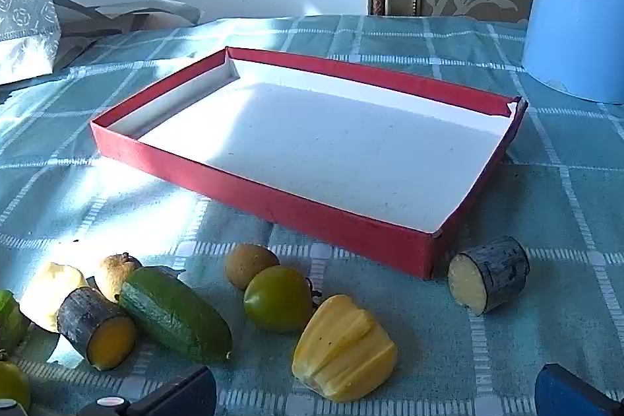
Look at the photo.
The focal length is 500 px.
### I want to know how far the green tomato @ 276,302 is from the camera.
Approx. 242mm.

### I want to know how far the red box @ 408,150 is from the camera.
Approx. 380mm.

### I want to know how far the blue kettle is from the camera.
Approx. 449mm.

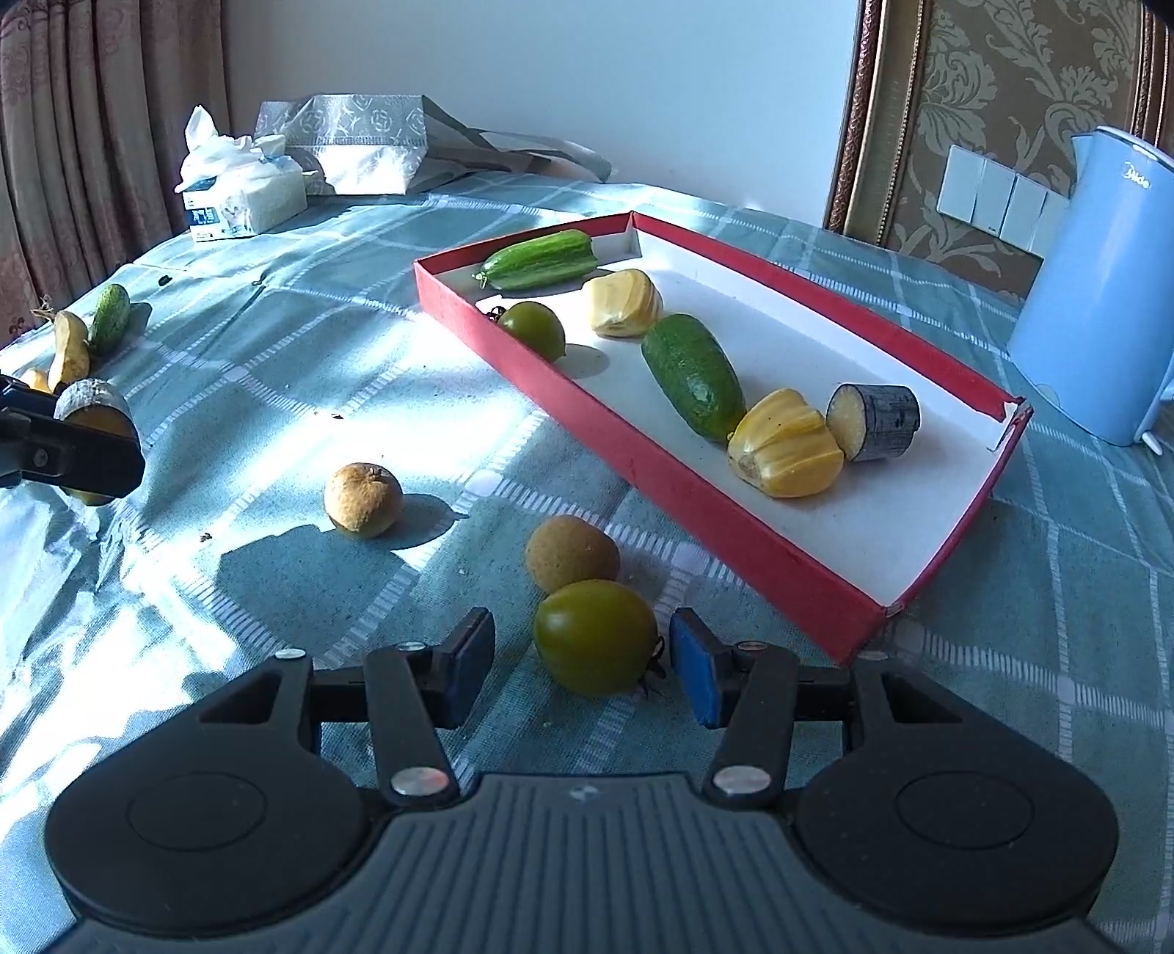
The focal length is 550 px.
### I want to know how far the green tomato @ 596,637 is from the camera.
Approx. 147mm.

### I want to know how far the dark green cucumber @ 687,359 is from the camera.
Approx. 237mm.

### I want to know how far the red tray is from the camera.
Approx. 195mm.

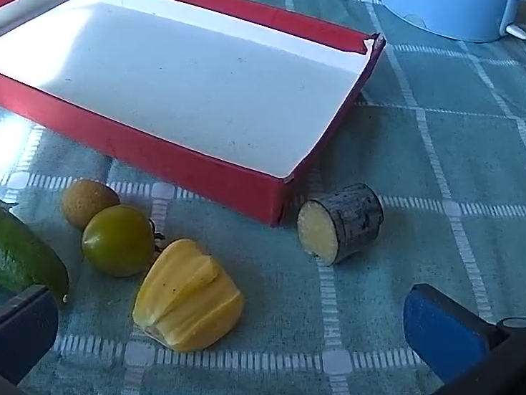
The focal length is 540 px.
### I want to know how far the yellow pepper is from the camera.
Approx. 229mm.

